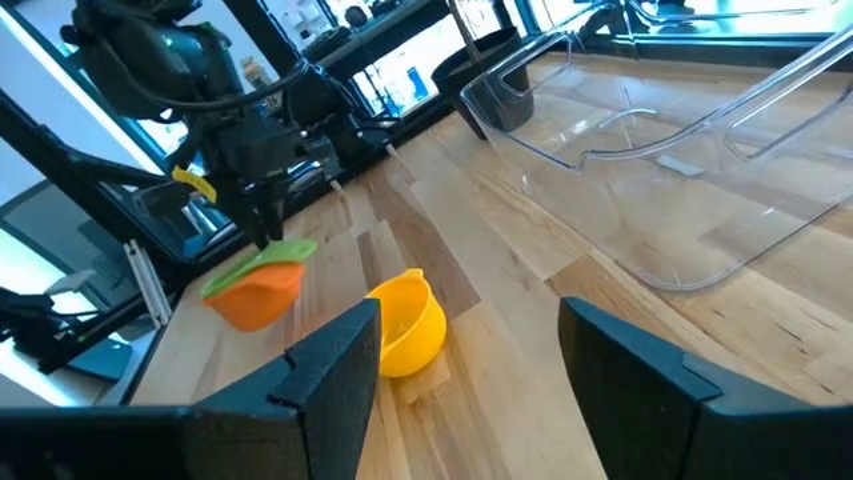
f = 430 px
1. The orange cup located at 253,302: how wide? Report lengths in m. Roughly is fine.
Best guess: 0.05 m.
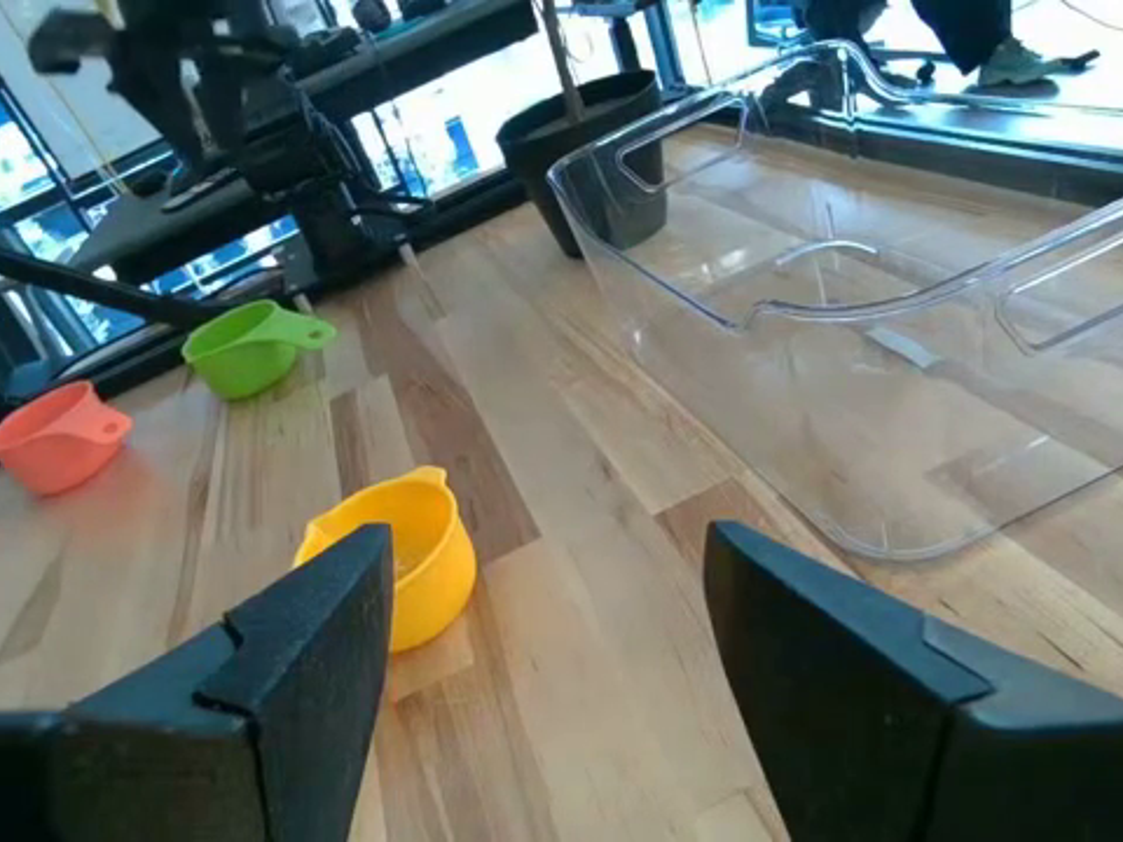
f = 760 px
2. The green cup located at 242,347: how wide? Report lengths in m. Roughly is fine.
Best guess: 0.08 m.
